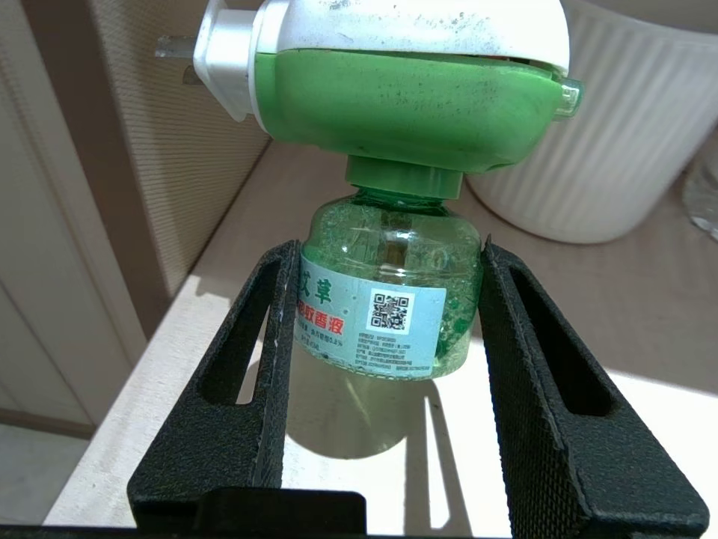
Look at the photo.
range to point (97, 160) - 5.3 inches
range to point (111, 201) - 5.7 inches
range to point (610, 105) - 6.9 inches
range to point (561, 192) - 8.1 inches
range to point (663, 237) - 9.4 inches
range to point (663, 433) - 6.6 inches
